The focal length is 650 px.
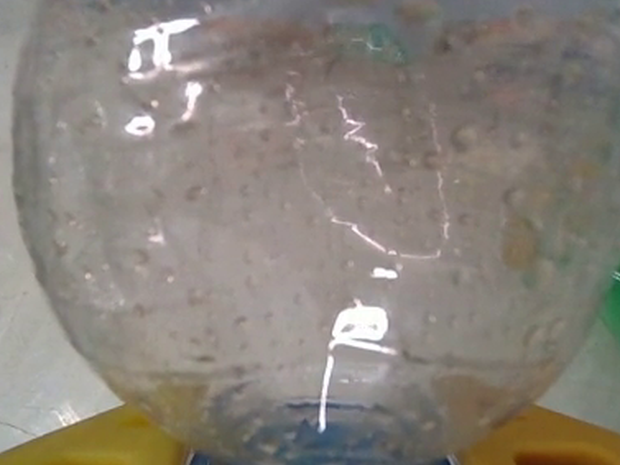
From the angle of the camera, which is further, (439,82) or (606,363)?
(606,363)

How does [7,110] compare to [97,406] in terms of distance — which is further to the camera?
[7,110]

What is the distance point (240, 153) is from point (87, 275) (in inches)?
0.80

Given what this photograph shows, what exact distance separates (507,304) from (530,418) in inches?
0.98

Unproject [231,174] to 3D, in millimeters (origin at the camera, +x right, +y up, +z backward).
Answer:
(-7, 5, -56)

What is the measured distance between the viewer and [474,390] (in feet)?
0.203

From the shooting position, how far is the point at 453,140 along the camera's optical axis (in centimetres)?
5.5

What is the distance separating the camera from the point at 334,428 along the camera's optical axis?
58mm

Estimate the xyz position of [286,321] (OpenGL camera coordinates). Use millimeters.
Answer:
(-2, -8, -58)

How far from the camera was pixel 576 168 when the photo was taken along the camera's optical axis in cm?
6.1

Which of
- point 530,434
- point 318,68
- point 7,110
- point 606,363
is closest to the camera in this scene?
point 318,68

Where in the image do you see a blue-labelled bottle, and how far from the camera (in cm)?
[336,193], 5.6 cm

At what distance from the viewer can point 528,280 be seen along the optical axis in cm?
6.1

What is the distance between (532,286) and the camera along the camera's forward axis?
62mm

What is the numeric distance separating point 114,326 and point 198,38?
0.092 ft

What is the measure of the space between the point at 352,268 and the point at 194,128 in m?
0.018

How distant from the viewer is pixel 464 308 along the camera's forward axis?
5.9 centimetres

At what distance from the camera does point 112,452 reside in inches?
2.88
